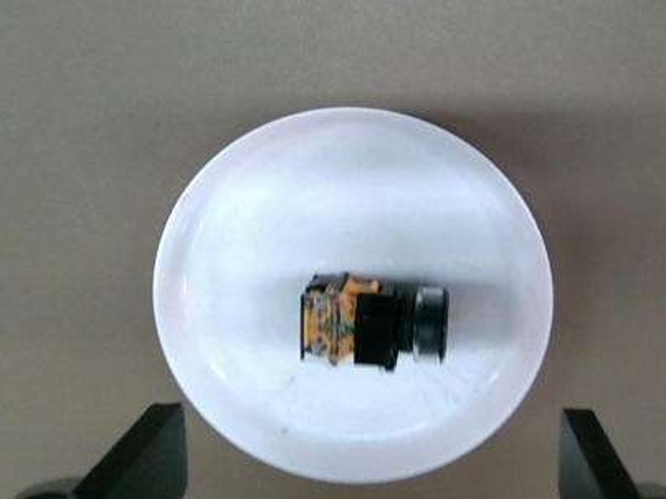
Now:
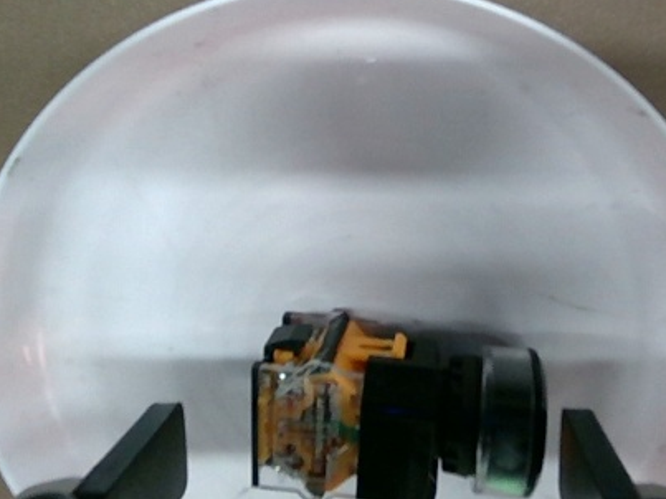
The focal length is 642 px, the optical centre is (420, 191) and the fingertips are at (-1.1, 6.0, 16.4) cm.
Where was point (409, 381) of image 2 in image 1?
[379, 304]
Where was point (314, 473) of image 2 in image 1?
[332, 351]
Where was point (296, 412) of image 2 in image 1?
[323, 319]
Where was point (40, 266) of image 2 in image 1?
[189, 250]
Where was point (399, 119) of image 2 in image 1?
[371, 170]
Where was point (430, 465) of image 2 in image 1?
[390, 345]
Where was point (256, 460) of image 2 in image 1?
[303, 343]
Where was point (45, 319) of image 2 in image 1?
[192, 276]
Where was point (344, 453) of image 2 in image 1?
[347, 340]
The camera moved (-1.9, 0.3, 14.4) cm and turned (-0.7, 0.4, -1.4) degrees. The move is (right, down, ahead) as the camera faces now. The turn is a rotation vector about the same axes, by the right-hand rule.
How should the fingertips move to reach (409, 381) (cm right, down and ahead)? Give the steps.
Same point in image 1: (379, 304)
Lens distortion: small
With the camera's turn undone = (379, 304) rotated by (0.7, -0.4, 1.4) degrees = (372, 295)
Disparity in y = 295 - 381 = -86 px
Pixels from centre = 295 - 191 = 104 px
Depth = (focal length × move down - pixels from centre × move ahead) / disparity = (642 × 0.3 - 104 × 14.4) / (-86) = (192.6 - 1497.6) / (-86) = -1305 / (-86) = 15.2 cm
Right of the camera = (x - centre x) × depth / focal length = (409 - 420) × 15.2 / 642 = -0.3 cm
Down from the camera = (y - centre y) × depth / focal length = (381 - 191) × 15.2 / 642 = 4.5 cm
From the fingertips = (right, down, depth) - fingertips = (-0.3, 4.5, 15.2) - (-1.1, 6.0, 16.4) = (0.8, -1.5, -1.2) cm
Between the fingers? maybe
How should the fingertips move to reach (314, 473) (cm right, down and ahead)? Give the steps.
Same point in image 1: (332, 351)
Lens distortion: small
With the camera's turn undone = (332, 351) rotated by (0.7, -0.4, 1.4) degrees = (324, 341)
Disparity in y = 341 - 473 = -132 px
Pixels from centre = 341 - 191 = 150 px
Depth = (focal length × move down - pixels from centre × move ahead) / disparity = (642 × 0.3 - 150 × 14.4) / (-132) = (192.6 - 2160) / (-132) = -1967.4 / (-132) = 14.9 cm
Right of the camera = (x - centre x) × depth / focal length = (314 - 420) × 14.9 / 642 = -2.5 cm
Down from the camera = (y - centre y) × depth / focal length = (473 - 191) × 14.9 / 642 = 6.5 cm
From the fingertips = (right, down, depth) - fingertips = (-2.5, 6.5, 14.9) - (-1.1, 6.0, 16.4) = (-1.4, 0.5, -1.5) cm
Between the fingers? yes
